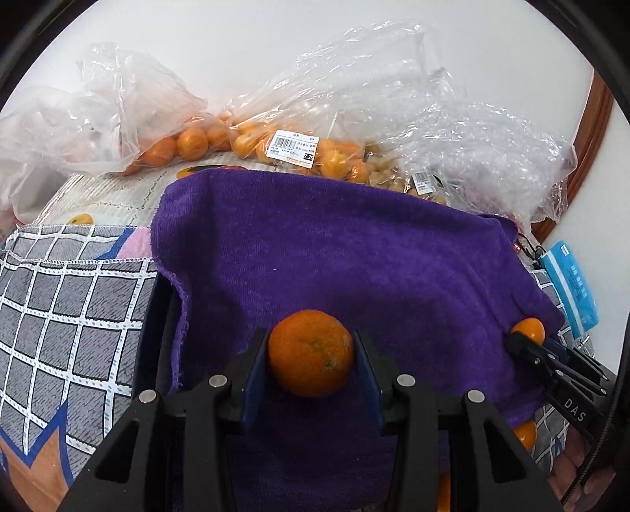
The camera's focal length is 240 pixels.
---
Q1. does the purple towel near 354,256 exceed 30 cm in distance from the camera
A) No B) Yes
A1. A) No

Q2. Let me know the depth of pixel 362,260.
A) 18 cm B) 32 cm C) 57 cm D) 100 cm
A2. A) 18 cm

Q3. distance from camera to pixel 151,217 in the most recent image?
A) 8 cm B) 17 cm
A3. B) 17 cm

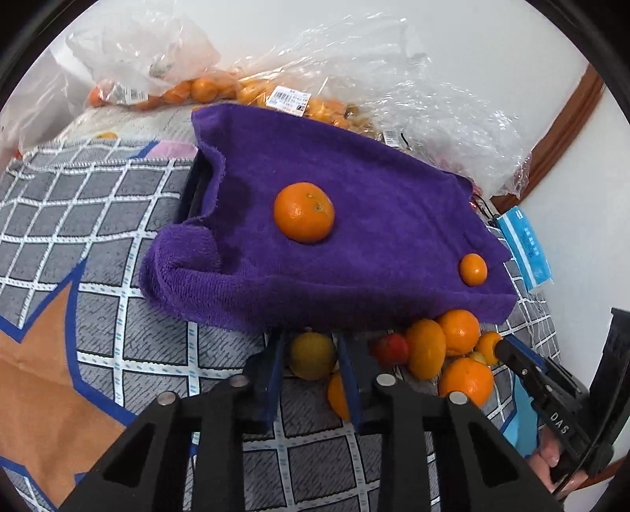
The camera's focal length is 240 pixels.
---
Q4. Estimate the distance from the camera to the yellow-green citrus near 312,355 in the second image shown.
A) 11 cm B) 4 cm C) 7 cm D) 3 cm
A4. A) 11 cm

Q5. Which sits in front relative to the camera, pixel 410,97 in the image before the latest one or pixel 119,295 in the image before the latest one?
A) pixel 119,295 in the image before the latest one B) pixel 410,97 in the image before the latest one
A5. A) pixel 119,295 in the image before the latest one

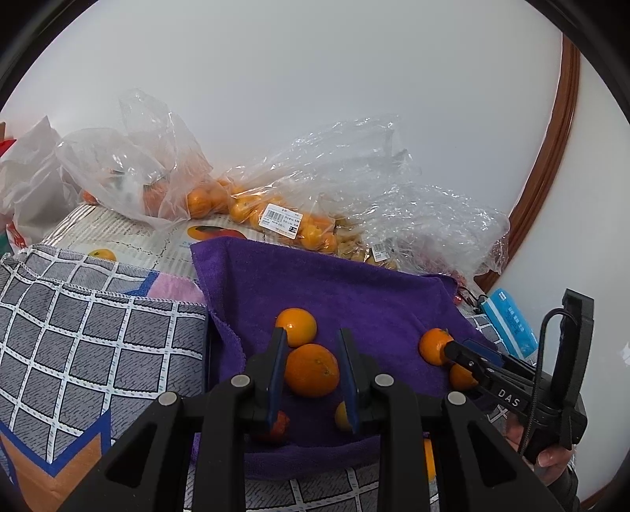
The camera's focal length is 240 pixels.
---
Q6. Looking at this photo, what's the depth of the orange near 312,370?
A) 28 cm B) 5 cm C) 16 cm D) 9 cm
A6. C) 16 cm

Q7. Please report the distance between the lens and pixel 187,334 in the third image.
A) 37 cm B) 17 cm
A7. B) 17 cm

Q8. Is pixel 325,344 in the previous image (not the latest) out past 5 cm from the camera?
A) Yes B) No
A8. A) Yes

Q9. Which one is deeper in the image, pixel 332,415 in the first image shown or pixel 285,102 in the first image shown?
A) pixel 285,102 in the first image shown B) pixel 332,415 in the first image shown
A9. A) pixel 285,102 in the first image shown

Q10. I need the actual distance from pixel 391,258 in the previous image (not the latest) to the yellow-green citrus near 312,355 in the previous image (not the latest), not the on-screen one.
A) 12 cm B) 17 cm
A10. A) 12 cm

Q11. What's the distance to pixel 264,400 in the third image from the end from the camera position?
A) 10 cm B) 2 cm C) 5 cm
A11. A) 10 cm

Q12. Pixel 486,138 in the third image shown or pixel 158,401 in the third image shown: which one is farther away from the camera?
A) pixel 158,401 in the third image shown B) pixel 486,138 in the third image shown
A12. B) pixel 486,138 in the third image shown

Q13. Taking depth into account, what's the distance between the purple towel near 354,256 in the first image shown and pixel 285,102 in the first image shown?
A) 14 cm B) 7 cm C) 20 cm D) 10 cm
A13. C) 20 cm

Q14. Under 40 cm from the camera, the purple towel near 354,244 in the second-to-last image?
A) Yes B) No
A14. A) Yes

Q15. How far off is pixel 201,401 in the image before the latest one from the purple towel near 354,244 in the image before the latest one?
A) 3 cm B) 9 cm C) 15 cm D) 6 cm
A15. C) 15 cm

